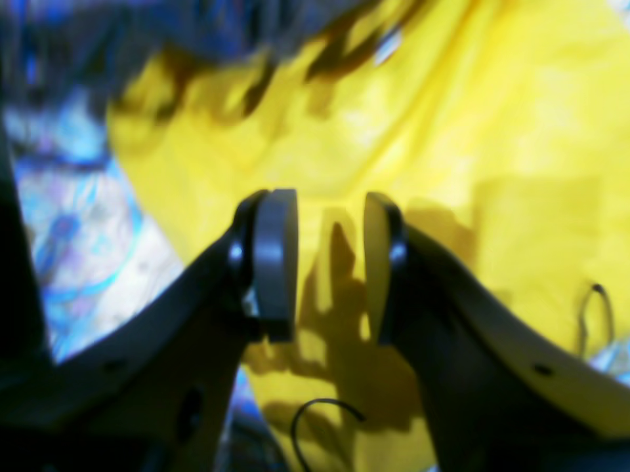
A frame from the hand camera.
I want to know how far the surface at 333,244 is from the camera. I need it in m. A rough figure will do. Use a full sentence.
The distance between the lens and the surface at 333,244 is 0.20m.
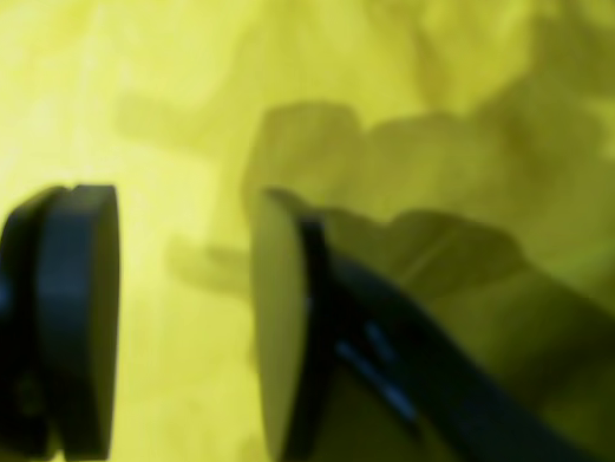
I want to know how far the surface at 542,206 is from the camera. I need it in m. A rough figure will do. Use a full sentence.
The distance between the lens and the surface at 542,206 is 0.17m.
